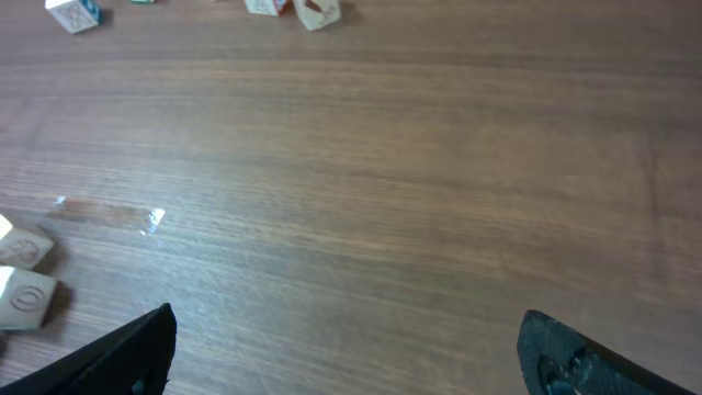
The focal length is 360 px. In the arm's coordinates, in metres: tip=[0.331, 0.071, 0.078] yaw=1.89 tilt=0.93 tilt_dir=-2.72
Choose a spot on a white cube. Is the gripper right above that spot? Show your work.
White cube: pixel (79, 21)
Spot straight below the gripper: (372, 355)
Offset right in the picture ≈ -0.283 m
Offset up in the picture ≈ 0.300 m
Picture right, in the arm's axes = (cos(yaw), sin(yaw)) = (cos(1.89), sin(1.89)) = (-0.314, 0.949)
Picture up, in the arm's axes = (-sin(yaw), cos(yaw)) = (-0.949, -0.314)
Move = offset right × picture right + offset up × picture up = -0.283 × (-0.314, 0.949) + 0.300 × (-0.949, -0.314) = (-0.196, -0.363) m
Goal = tip + move = (0.331, 0.071) + (-0.196, -0.363) = (0.135, -0.292) m
Length of the move = √((-0.196)² + (-0.363)²) = 0.413 m
Lined up (within 0.02 m)? 0.413 ≥ 0.02, so no
